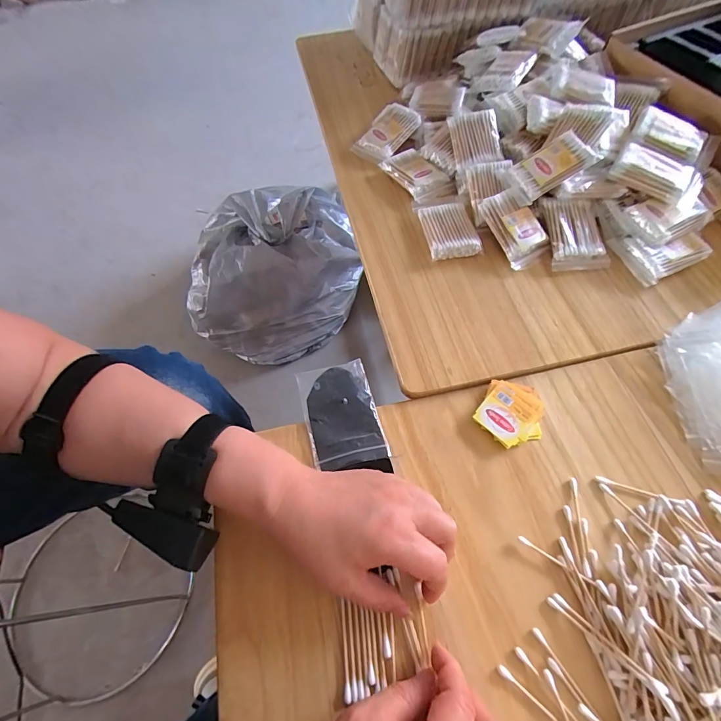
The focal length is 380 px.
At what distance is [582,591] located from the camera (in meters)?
0.276

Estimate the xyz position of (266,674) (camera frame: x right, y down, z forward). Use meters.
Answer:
(-0.065, 0.217, 0.263)

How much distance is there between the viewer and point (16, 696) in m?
0.684

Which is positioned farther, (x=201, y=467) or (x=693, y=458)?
(x=693, y=458)

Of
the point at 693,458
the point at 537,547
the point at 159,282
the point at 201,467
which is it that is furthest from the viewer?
the point at 159,282

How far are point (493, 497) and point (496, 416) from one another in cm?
6.9

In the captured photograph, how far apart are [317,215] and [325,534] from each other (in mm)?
885

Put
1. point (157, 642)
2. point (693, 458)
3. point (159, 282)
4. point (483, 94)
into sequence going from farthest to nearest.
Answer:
point (159, 282) → point (157, 642) → point (483, 94) → point (693, 458)

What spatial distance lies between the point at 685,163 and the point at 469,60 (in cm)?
33.1

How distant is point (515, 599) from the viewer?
278 mm

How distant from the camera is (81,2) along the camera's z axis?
177.9cm

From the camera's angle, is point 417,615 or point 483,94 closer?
point 417,615

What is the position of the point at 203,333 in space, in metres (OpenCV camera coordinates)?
(-0.379, -0.066, 0.919)

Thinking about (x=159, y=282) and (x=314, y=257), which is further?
(x=159, y=282)

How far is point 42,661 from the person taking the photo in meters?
0.722

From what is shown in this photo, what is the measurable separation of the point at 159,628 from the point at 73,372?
691 millimetres

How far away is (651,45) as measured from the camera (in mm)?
532

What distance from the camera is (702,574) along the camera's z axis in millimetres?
269

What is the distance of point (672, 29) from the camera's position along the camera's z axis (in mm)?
537

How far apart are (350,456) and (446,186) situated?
36.7cm

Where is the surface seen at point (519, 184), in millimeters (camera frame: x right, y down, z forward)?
(182, -201, 433)

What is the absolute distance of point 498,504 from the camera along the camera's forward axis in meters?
0.310

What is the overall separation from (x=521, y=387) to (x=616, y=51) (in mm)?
500
